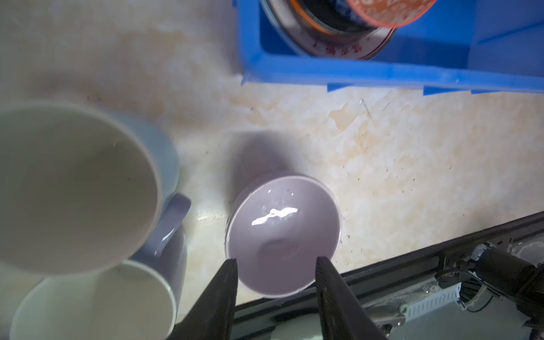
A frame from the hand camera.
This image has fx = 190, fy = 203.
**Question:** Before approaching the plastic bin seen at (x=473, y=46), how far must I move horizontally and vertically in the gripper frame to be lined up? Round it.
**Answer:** 30cm to the right, 11cm up

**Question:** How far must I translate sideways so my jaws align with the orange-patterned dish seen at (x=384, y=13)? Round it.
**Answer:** 9cm to the right

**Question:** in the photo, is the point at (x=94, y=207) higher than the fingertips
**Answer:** yep

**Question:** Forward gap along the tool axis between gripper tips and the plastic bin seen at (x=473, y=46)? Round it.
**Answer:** 26cm

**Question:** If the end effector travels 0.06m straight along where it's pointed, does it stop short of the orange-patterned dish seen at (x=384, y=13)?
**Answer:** yep

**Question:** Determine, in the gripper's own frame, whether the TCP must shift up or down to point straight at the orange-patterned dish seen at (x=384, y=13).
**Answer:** up

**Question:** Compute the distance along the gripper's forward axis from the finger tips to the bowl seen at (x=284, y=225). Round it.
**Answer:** 11cm

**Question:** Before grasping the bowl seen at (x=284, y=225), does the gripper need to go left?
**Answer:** nope

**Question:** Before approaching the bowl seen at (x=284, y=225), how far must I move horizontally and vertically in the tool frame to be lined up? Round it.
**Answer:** 1cm to the right, 8cm down

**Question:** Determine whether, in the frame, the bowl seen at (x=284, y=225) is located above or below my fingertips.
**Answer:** above

